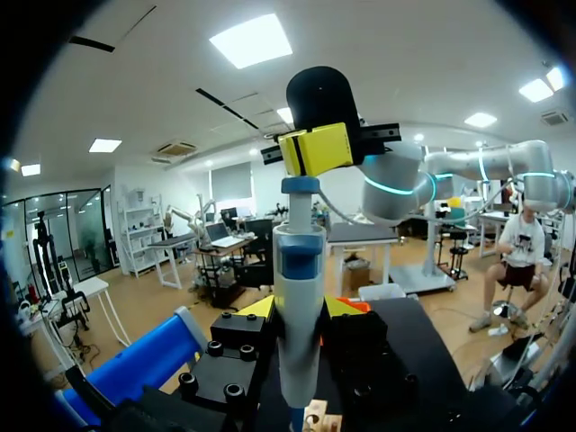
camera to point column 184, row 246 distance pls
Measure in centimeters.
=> Roughly 433.0 centimeters from the viewpoint.
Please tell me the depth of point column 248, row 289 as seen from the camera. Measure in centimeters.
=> About 252.9 centimeters.
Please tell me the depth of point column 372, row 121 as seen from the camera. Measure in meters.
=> I'd say 3.145 meters.
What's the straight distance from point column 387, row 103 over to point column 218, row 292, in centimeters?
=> Somewhere around 369.7 centimeters.
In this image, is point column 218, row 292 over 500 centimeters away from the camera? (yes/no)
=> No.
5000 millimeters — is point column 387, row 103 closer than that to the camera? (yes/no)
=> Yes.
